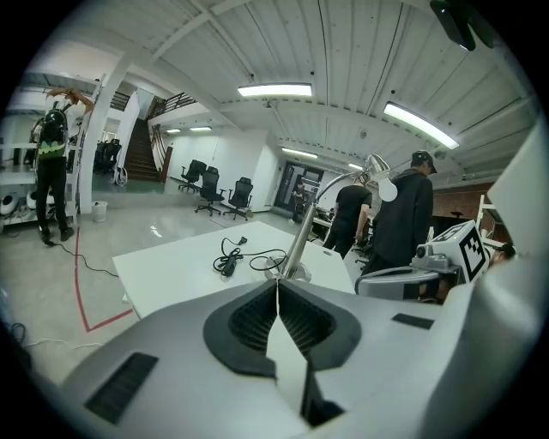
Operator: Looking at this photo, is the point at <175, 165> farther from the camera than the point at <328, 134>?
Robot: Yes
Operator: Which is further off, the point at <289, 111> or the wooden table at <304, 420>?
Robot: I can't see the wooden table here.
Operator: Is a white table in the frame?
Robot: Yes
